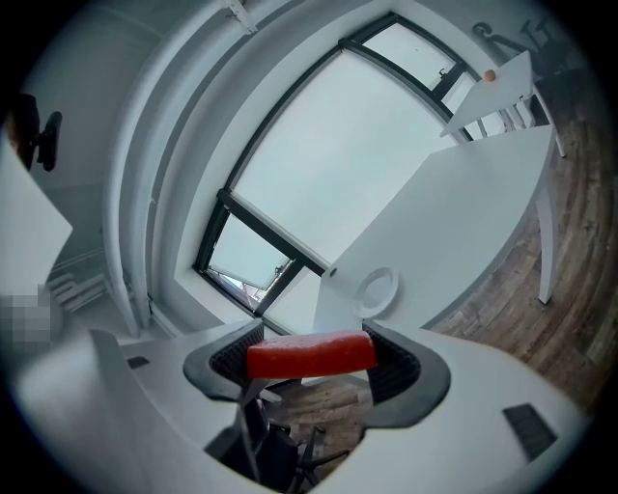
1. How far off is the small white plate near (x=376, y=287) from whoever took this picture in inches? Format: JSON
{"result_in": 14.4}
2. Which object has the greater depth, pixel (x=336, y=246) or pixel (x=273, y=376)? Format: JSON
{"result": "pixel (x=336, y=246)"}
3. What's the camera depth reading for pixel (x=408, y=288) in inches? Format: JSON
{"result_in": 10.6}
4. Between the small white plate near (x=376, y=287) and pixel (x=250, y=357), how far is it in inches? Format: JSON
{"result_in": 14.4}
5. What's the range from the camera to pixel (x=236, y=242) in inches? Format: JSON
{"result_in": 53.3}
